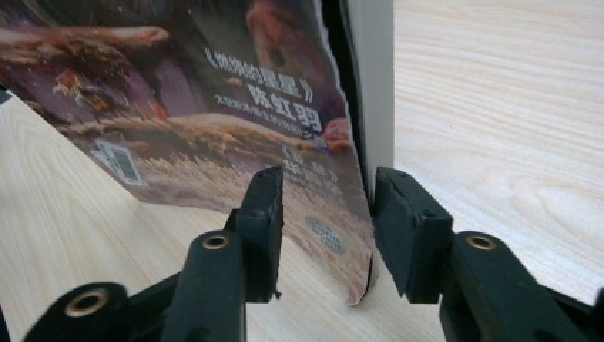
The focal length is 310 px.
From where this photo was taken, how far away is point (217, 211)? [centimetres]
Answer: 20.8 centimetres
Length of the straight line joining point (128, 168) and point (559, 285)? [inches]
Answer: 9.5 inches
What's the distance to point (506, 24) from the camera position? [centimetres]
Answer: 26.3 centimetres
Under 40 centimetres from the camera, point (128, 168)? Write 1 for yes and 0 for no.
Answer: 1
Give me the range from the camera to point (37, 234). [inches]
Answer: 9.2 inches
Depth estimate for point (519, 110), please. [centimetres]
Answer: 20.5 centimetres
